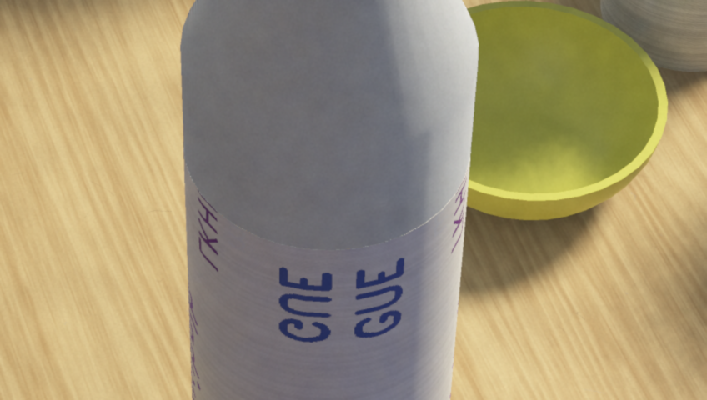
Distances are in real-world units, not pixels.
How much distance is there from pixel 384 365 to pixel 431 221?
52 millimetres

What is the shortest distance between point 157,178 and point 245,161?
0.236 metres

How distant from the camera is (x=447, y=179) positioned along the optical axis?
27.05 inches

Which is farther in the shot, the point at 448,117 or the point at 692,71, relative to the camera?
the point at 692,71

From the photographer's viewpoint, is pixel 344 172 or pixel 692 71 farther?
pixel 692 71

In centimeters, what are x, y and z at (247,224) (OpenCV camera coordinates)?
(-2.7, 0.6, 68.5)

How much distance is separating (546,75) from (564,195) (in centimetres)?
7.7

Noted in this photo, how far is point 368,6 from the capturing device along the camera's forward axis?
0.642 m

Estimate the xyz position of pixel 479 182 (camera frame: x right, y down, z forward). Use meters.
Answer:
(0.042, -0.006, 0.898)

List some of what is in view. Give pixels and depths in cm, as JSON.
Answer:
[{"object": "bowl", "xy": [558, 111], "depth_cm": 92.0}]

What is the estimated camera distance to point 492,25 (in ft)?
3.014

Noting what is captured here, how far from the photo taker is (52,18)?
37.41 inches

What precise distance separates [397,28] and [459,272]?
0.110 meters

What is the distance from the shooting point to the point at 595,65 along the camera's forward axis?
917 millimetres

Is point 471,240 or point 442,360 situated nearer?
point 442,360

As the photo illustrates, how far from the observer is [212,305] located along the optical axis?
72.4cm

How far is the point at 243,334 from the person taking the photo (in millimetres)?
720

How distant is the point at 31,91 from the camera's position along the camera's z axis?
0.926m
